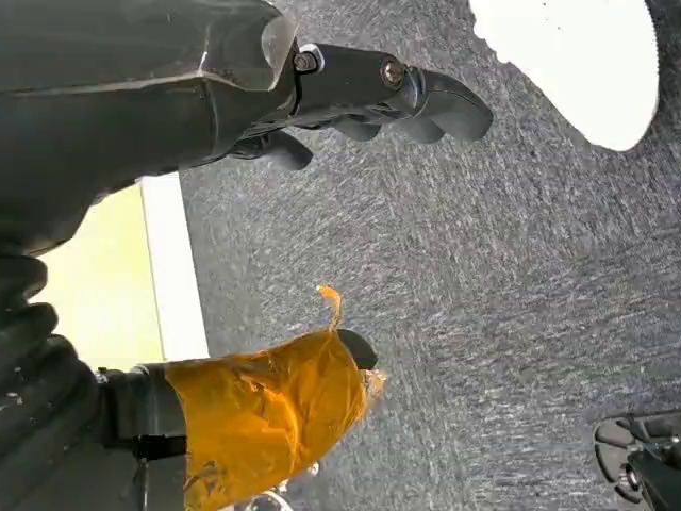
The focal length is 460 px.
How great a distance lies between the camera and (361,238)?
32.34 inches

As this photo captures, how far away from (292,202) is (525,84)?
0.534 m

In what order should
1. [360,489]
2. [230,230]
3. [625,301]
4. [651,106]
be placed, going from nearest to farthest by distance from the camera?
[651,106] → [625,301] → [360,489] → [230,230]

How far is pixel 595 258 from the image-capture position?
1.693 feet

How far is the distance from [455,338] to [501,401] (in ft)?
0.357

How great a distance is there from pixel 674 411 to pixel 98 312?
1251 millimetres

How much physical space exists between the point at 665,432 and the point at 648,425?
0.016 meters

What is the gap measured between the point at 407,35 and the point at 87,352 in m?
1.062

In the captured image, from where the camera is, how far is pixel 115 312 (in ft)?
4.107

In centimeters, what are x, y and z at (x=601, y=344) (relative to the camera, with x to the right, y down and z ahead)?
(30.6, 10.4, 51.2)

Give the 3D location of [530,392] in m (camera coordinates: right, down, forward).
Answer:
(0.249, 0.180, 0.580)

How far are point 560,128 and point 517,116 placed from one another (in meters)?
0.062

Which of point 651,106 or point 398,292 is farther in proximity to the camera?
point 398,292

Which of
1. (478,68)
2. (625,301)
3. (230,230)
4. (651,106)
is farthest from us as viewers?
(230,230)

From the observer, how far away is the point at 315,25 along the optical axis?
2.983ft

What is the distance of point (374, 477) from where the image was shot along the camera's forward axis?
31.80 inches

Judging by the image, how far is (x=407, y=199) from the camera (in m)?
0.736

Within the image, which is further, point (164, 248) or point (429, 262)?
point (164, 248)

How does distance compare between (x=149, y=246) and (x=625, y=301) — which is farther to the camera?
(x=149, y=246)

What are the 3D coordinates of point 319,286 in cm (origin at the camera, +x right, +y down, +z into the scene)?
(-4.0, 6.3, 91.6)

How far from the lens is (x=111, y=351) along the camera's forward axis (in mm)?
1216

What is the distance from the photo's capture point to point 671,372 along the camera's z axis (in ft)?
1.501

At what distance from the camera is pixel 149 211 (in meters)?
1.380
